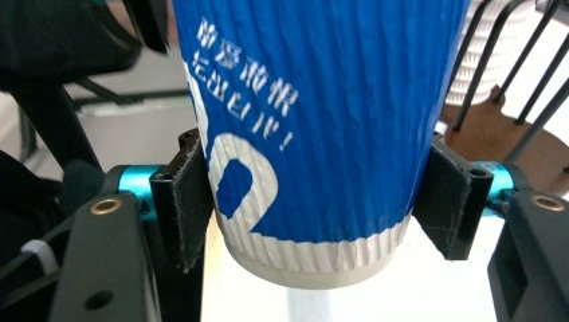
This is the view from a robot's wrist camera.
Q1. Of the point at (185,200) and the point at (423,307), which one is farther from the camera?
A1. the point at (423,307)

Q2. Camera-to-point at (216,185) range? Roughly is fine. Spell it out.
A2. eight centimetres

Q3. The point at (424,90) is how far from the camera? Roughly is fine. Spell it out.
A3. six centimetres

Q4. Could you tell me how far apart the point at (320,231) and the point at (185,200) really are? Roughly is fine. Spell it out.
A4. four centimetres

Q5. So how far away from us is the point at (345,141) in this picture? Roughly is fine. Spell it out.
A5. six centimetres

